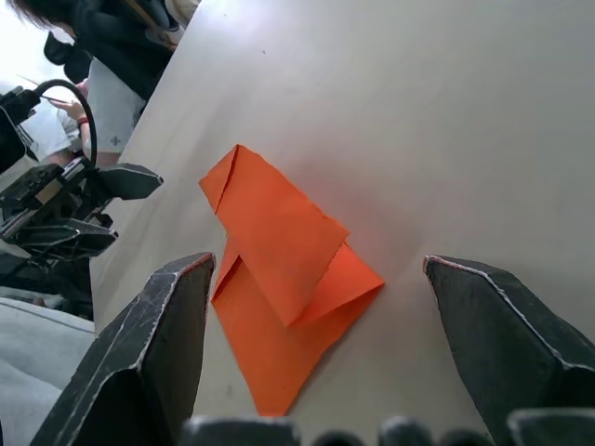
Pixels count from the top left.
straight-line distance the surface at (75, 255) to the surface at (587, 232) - 27 cm
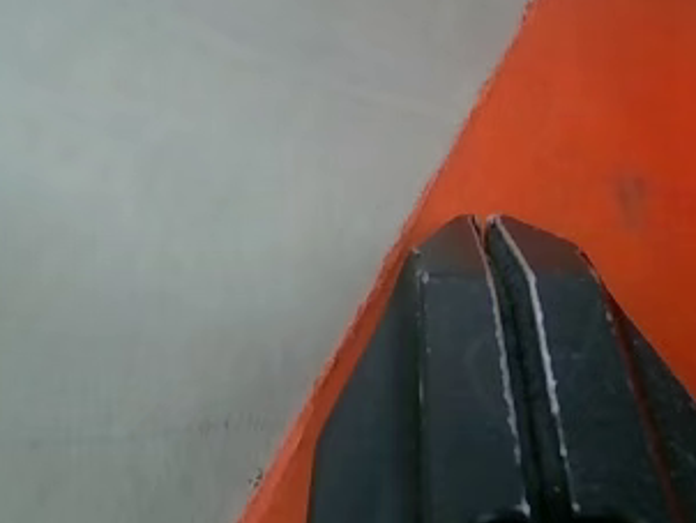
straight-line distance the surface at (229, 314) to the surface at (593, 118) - 5 cm
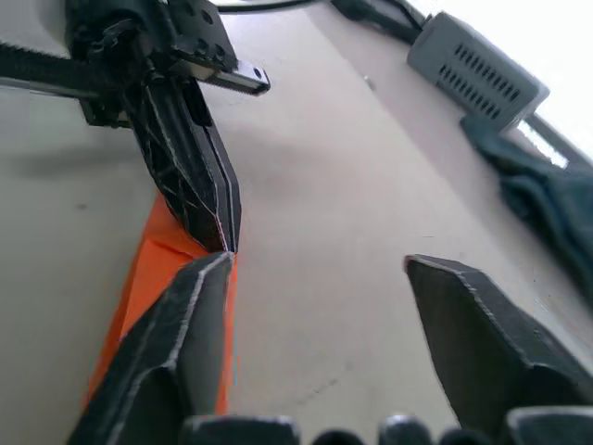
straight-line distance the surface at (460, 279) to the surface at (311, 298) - 10 cm
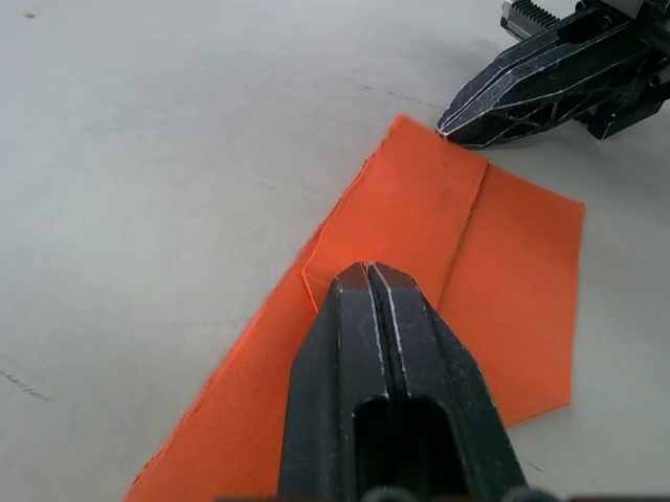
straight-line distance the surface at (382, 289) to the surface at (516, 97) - 10 cm
